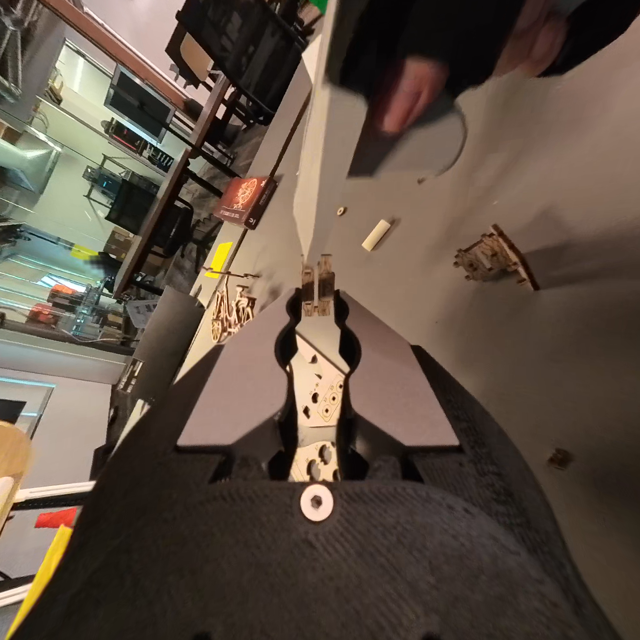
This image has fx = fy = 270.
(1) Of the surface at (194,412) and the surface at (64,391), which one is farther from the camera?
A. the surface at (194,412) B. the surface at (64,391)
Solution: B. the surface at (64,391)
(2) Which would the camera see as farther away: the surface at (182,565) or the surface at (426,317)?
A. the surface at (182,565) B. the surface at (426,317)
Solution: B. the surface at (426,317)
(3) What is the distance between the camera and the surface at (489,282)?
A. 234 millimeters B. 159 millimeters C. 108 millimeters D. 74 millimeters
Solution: B. 159 millimeters
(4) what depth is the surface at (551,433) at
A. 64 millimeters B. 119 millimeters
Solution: B. 119 millimeters
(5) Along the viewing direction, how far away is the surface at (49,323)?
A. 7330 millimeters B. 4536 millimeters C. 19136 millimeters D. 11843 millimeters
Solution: B. 4536 millimeters
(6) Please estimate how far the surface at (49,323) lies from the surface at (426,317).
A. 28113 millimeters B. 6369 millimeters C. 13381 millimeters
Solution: B. 6369 millimeters
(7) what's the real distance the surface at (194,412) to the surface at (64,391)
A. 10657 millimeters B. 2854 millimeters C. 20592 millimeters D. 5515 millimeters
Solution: D. 5515 millimeters
